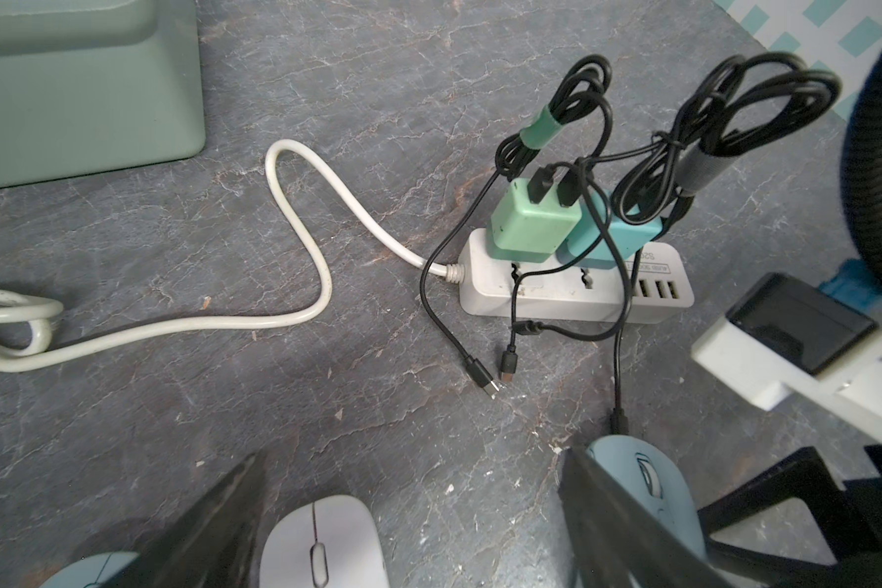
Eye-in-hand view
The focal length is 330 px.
Alignment to the green charger, two components please: lateral and vertical.
Answer:
right by 6.8 cm and up by 3.9 cm
Alignment to the white mouse, two components please: lateral and vertical.
Answer:
left by 4.1 cm and down by 8.6 cm
By how much should the gripper move forward to bring its tips level with the white mouse?
Answer:
2.3 cm
How far does the white power strip at (580, 293) sit from the gripper fingertips?
Answer:
17.0 cm
How far does the TCP still need to travel forward to reach the level of the green charger?
Answer:
11.5 cm
